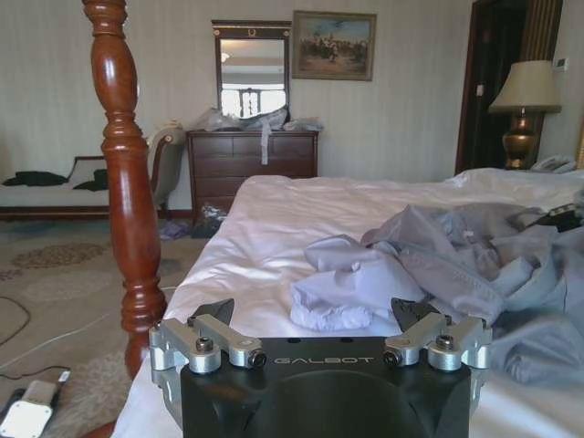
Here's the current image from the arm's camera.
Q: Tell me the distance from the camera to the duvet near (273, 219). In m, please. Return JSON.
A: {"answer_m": 0.92}
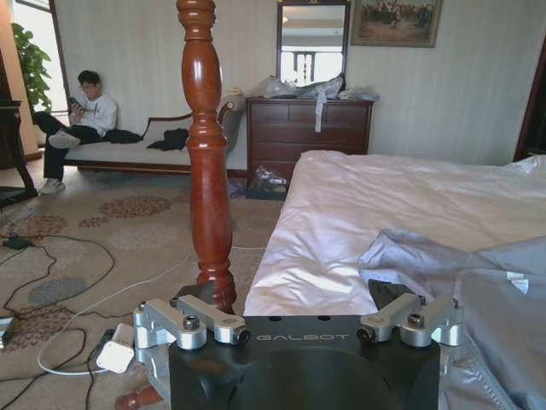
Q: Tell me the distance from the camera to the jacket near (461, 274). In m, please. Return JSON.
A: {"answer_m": 0.50}
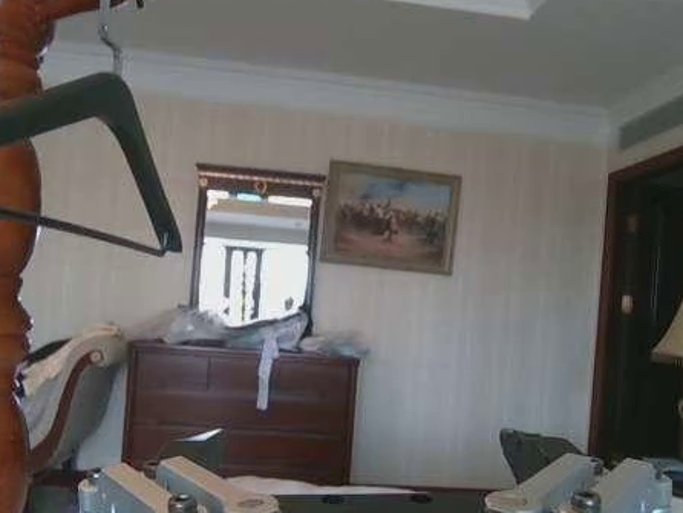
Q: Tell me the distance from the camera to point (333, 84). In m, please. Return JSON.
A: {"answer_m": 3.74}
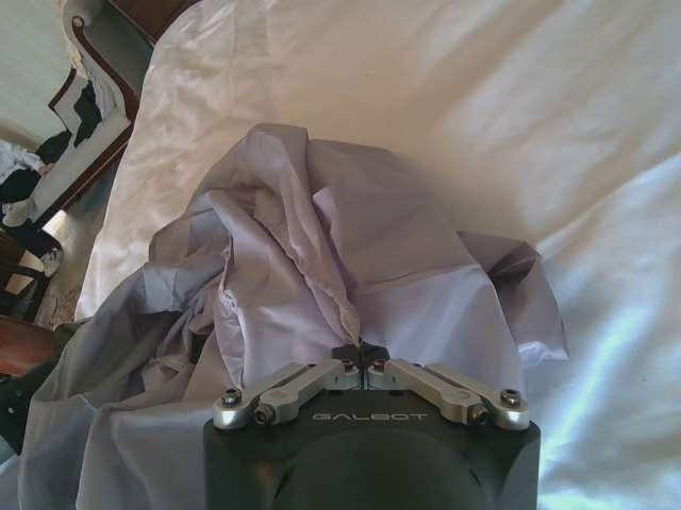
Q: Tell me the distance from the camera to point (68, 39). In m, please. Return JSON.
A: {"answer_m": 2.45}
